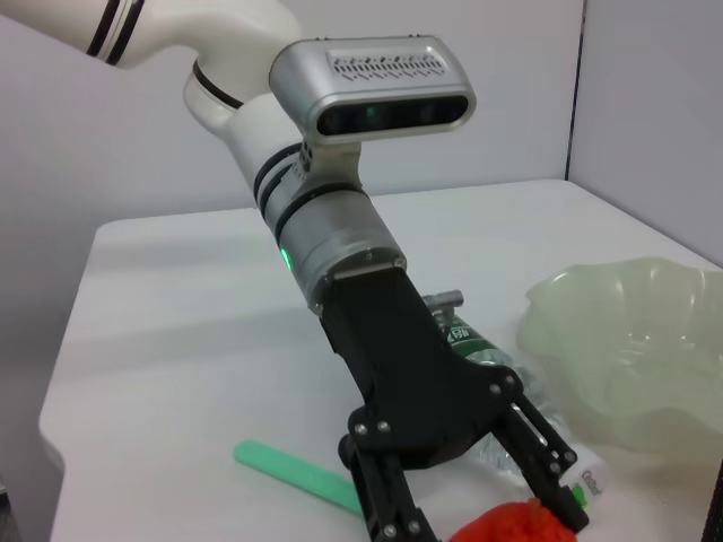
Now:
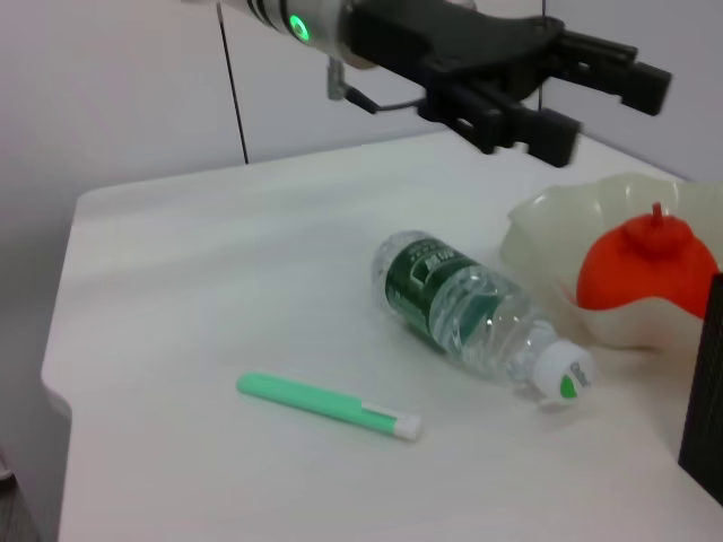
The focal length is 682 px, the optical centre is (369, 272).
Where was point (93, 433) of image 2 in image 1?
[80, 496]
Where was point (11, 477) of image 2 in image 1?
[5, 494]
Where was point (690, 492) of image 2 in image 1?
out of view
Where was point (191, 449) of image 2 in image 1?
[178, 525]
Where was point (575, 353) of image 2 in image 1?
[587, 461]
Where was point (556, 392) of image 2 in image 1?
hidden
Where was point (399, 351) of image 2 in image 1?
hidden
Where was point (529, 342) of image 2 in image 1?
hidden
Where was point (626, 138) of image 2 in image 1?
[652, 211]
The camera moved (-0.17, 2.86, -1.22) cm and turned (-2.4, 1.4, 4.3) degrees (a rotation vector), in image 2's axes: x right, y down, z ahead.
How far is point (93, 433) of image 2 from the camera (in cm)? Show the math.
Same point in image 1: (80, 496)
Lens distortion: small
With the camera's turn undone = (80, 496) rotated by (2.4, -1.4, -4.3) degrees = (81, 488)
Shift in y = 488 − 433 = 55 px
Pixels from centre = 488 − 272 = 216 px
Depth = (focal length × move down − pixels from centre × move ahead) ÷ shift = (682 × 2.86 − 216 × (-1.22)) ÷ 55 = (1950.52 − (-263.52)) ÷ 55 = 2214.04 ÷ 55 = 40.3 cm
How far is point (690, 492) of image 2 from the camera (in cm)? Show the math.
Same point in image 1: out of view, so can't triangulate
Estimated depth ≈ 33.2 cm
